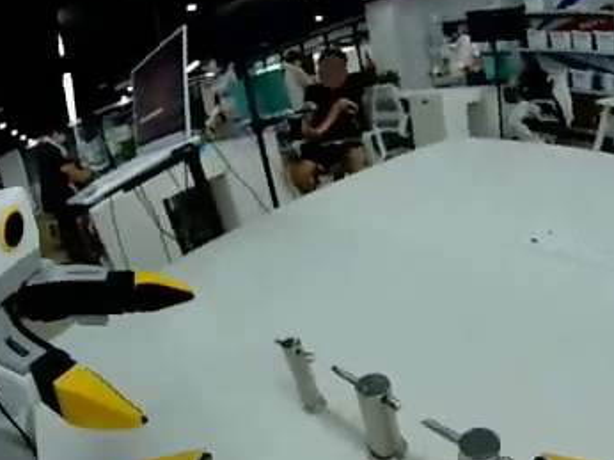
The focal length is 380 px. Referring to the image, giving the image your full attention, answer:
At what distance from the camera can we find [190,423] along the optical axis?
272mm

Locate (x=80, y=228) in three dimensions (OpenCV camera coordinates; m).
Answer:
(-2.164, -0.106, 3.148)

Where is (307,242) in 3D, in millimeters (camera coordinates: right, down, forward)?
(1, 18, 557)

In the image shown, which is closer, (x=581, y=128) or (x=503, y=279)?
(x=503, y=279)

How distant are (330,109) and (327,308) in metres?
2.14

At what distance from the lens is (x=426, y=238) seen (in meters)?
0.48

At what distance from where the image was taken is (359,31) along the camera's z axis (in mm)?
5264

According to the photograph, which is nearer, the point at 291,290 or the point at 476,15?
the point at 291,290

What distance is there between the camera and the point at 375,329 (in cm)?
33.2

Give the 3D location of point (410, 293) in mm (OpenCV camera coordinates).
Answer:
(106, 64, 371)

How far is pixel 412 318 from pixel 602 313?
0.18 metres

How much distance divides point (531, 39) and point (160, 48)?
5348 millimetres

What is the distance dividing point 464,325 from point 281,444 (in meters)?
0.19

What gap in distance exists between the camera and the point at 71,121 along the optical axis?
13.558ft

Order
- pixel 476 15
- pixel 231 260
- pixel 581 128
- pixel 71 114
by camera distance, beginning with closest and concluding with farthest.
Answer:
pixel 231 260, pixel 476 15, pixel 581 128, pixel 71 114

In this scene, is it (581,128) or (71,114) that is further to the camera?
(71,114)

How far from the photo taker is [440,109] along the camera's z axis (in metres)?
3.24

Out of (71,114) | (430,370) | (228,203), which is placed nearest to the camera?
(430,370)

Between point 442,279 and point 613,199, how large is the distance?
382 millimetres

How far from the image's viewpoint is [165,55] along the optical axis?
0.74 m

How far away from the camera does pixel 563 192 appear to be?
537 millimetres

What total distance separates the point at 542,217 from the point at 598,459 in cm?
39.1

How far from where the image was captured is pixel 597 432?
0.16 meters
